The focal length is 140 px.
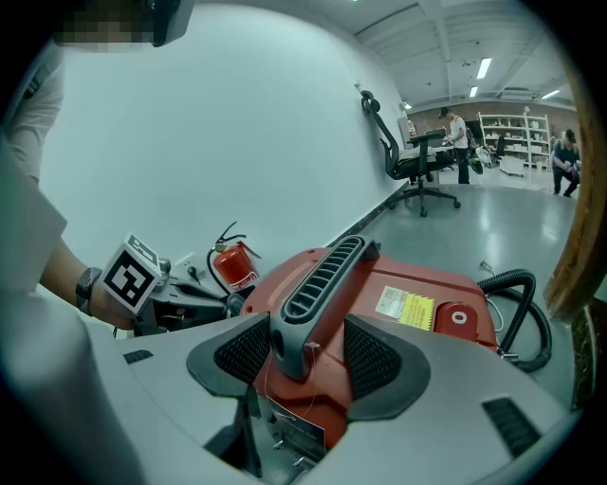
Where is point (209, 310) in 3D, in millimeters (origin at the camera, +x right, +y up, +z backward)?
(-152, -105, -190)

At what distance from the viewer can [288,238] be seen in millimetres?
763

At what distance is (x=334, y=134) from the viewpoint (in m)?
0.836

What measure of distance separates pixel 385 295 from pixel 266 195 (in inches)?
25.89

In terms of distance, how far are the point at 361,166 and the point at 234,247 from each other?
1.130m

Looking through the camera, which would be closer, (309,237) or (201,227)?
(201,227)

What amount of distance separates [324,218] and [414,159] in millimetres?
894

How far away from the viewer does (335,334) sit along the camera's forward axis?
10.1 centimetres

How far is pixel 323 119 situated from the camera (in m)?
0.765

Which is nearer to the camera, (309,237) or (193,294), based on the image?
(193,294)

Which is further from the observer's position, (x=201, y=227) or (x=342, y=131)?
(x=342, y=131)

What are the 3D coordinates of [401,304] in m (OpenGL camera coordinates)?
(0.080, -0.050, -0.100)

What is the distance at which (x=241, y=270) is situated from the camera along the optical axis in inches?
19.58

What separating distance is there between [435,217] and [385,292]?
131.3cm

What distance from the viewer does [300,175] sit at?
2.426 feet

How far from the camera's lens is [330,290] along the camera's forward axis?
9.7 centimetres

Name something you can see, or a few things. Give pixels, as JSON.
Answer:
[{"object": "black hose", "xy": [517, 304]}]

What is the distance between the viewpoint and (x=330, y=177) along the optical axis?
871 mm
